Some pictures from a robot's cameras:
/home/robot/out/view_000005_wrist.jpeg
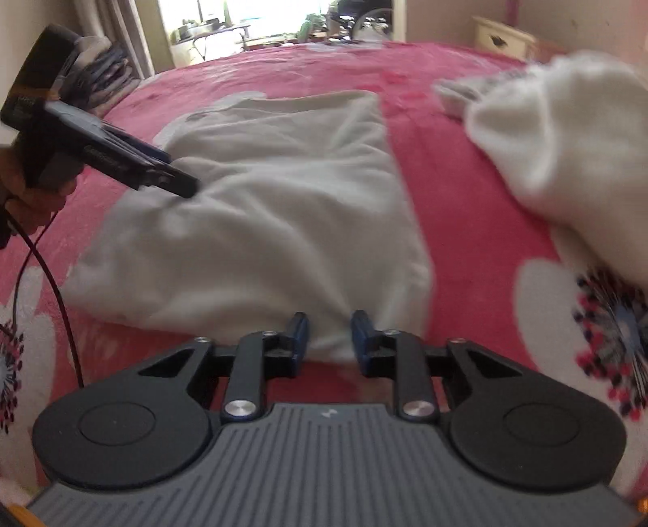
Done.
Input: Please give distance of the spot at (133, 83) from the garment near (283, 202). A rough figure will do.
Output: roughly 82 cm
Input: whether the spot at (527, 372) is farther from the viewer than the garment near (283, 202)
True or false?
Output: false
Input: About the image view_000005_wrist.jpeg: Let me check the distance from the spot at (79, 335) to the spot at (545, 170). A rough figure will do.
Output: roughly 42 cm
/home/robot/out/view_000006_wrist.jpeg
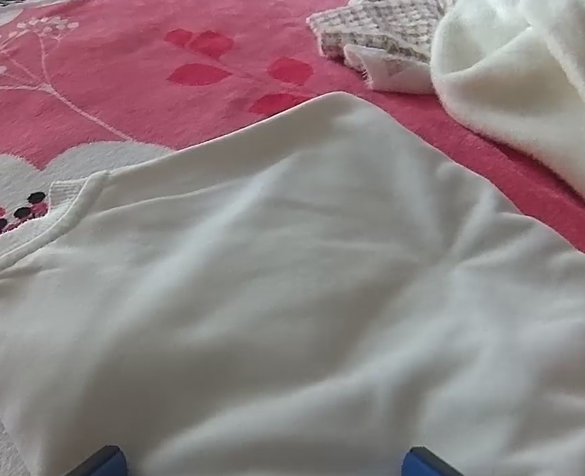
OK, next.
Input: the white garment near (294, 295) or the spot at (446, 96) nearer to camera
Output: the white garment near (294, 295)
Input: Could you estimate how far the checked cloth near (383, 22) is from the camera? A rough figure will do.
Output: roughly 47 cm
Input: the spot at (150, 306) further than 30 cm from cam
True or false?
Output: false
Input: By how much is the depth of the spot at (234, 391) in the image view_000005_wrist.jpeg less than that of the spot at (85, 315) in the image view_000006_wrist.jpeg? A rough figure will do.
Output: 11 cm
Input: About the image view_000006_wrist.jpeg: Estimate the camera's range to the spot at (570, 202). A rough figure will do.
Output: roughly 33 cm
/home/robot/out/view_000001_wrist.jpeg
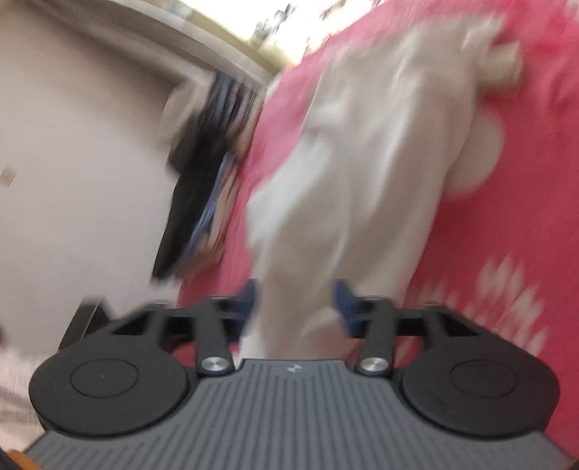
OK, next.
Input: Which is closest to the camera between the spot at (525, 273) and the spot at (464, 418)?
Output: the spot at (464, 418)
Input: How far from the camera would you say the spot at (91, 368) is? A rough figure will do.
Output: roughly 5 cm
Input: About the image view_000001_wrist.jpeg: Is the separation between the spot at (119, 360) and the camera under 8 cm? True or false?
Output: true
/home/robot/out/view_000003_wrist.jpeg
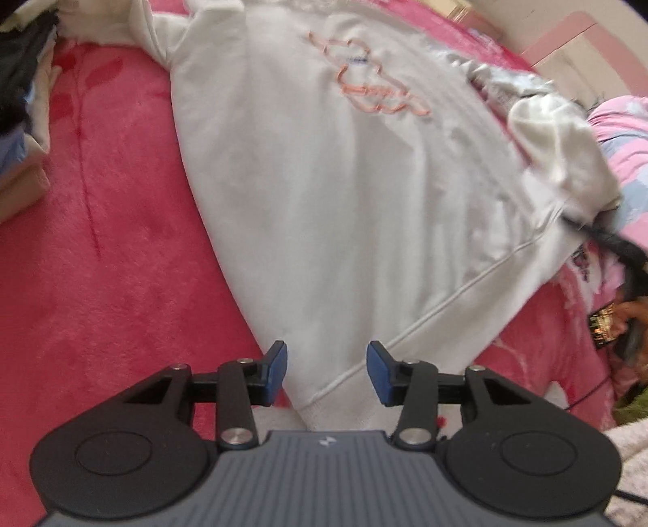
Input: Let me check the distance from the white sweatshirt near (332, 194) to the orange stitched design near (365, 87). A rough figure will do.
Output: roughly 18 cm
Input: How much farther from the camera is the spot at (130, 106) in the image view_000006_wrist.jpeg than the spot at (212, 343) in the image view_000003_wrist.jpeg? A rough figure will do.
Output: 18 cm
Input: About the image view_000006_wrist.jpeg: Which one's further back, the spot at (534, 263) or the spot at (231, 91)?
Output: the spot at (231, 91)
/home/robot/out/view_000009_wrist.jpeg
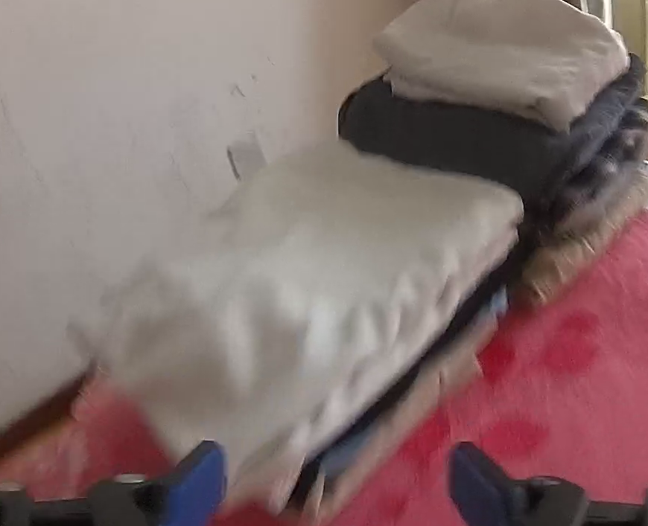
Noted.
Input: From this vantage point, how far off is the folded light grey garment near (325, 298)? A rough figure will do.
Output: roughly 37 cm
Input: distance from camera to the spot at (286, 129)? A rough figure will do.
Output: roughly 137 cm
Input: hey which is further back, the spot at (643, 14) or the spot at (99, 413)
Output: the spot at (643, 14)
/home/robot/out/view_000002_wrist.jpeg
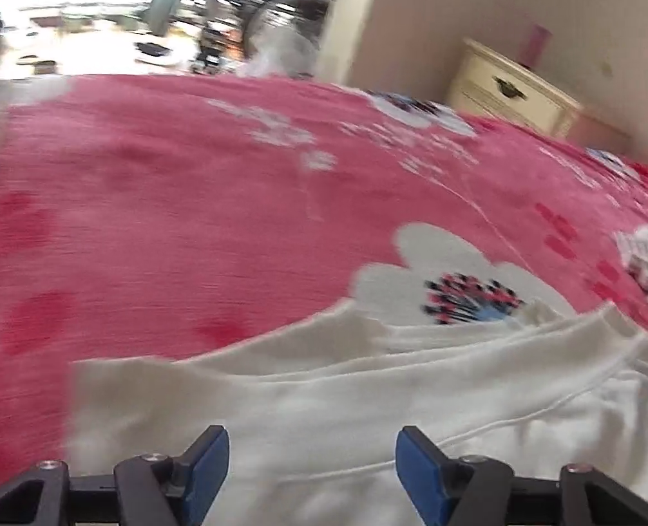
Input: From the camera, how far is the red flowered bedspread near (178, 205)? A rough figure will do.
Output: roughly 34 cm
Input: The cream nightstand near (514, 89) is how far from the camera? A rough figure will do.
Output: roughly 144 cm
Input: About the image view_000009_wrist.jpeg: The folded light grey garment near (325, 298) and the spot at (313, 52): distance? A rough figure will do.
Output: roughly 112 cm
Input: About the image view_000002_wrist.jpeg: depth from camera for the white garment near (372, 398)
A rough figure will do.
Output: roughly 24 cm
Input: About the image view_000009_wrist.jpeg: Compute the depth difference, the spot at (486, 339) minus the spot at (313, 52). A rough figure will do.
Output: roughly -88 cm
